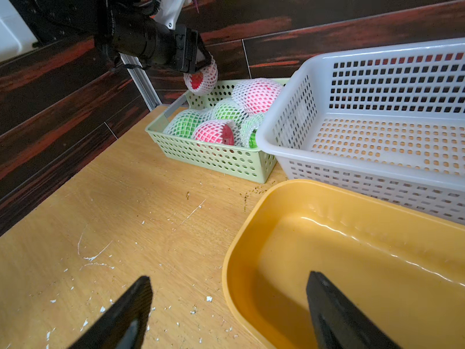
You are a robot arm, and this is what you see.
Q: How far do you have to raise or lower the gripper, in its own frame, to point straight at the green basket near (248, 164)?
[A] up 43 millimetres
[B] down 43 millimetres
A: B
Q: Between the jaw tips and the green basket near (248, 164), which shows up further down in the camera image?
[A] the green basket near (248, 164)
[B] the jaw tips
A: B
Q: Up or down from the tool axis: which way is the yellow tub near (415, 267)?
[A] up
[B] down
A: B
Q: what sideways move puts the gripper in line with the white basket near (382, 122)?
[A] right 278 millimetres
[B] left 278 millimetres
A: A
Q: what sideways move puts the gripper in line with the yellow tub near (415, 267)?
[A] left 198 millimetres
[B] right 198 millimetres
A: B
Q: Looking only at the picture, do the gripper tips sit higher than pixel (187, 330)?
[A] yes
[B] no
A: A
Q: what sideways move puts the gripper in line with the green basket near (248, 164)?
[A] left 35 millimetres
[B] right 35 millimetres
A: B
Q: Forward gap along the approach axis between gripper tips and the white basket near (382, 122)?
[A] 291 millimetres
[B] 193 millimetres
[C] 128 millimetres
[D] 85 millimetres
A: A
